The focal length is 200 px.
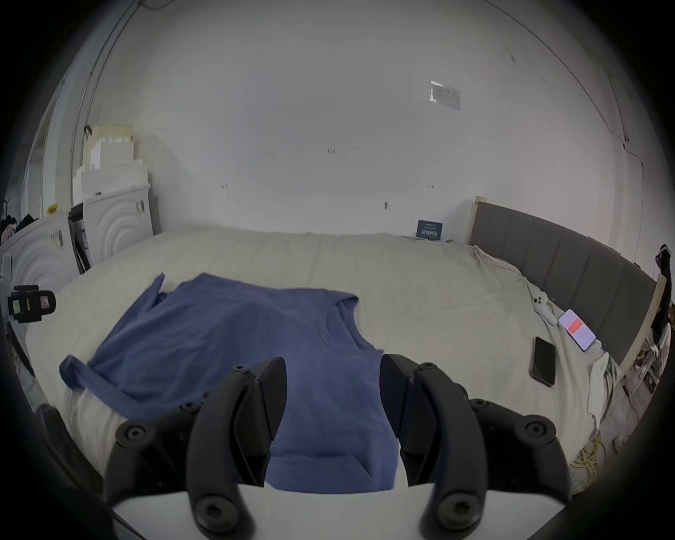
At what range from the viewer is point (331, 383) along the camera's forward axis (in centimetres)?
26.9

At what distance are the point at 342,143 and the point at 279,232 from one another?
60.2 cm

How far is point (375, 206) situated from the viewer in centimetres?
110.1

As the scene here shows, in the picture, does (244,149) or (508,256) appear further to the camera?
(244,149)

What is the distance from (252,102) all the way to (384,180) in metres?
0.911

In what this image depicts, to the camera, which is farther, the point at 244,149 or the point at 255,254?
the point at 244,149

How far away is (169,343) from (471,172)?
1.587 meters

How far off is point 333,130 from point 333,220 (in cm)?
51.9

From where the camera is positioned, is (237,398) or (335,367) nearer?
(237,398)

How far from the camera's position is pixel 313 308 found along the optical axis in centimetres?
42.5

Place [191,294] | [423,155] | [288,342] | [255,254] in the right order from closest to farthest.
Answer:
[288,342], [191,294], [255,254], [423,155]

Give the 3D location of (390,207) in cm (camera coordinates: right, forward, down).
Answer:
(30.8, 110.5, -37.0)

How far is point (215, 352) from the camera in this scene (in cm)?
28.6

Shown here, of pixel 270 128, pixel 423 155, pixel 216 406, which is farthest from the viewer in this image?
pixel 423 155

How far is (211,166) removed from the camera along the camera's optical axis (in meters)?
0.956

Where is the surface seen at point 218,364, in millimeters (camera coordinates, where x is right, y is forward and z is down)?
(-196, 267, 154)

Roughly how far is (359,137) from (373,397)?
1.145 meters

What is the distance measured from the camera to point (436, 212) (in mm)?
1116

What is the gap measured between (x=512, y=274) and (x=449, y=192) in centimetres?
65.6

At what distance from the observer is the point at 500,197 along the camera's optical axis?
105.9cm

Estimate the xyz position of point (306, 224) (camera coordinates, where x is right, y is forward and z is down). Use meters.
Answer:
(-0.183, 1.132, -0.268)

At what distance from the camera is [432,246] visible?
95.2cm

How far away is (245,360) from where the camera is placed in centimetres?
28.9
